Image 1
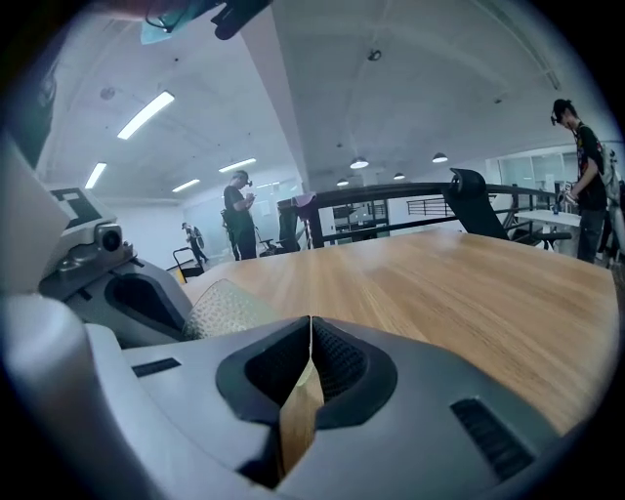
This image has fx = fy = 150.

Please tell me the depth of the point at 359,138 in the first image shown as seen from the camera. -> 3.84 m, roughly.
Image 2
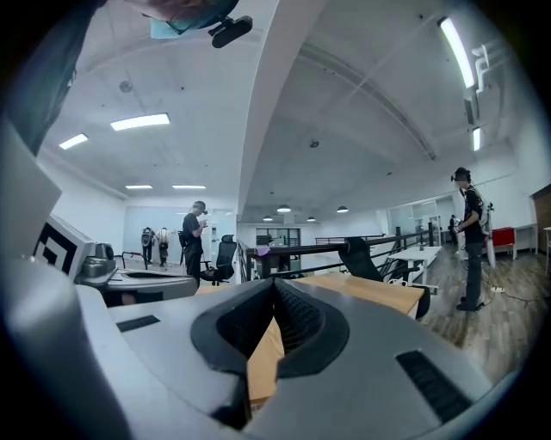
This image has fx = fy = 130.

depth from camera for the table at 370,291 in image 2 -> It's roughly 0.64 m from the lens.
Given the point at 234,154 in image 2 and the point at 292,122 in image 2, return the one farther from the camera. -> I think the point at 234,154 in image 2.
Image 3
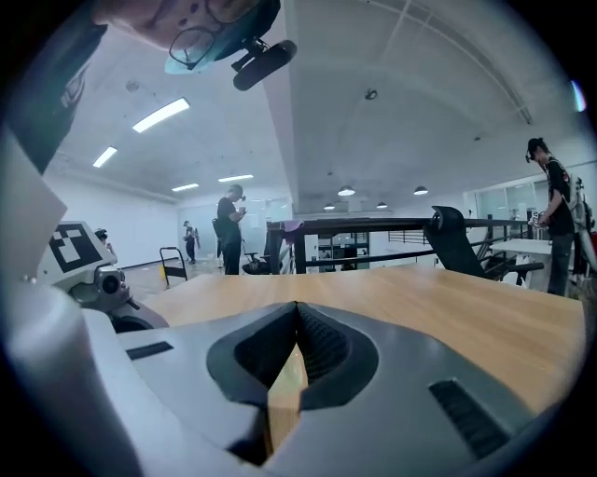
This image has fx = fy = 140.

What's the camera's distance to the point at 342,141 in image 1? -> The depth is 3.92 m.
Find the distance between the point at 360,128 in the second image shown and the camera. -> Depth: 2.37 m.
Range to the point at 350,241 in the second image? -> Approximately 1.21 m.
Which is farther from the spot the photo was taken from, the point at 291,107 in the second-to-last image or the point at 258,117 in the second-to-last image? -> It would be the point at 291,107 in the second-to-last image.
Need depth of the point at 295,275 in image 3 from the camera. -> About 0.65 m from the camera.
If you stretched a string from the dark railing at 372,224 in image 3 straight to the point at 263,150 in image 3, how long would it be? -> Around 4.32 m.
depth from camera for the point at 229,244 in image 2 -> Somewhere near 2.45 m.
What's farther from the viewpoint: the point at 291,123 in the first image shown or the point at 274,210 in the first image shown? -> Farther: the point at 274,210 in the first image shown
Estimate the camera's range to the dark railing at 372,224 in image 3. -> Maybe 0.78 m.
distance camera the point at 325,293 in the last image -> Looks like 0.43 m.
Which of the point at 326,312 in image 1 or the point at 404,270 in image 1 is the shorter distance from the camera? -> The point at 326,312 in image 1 is in front.
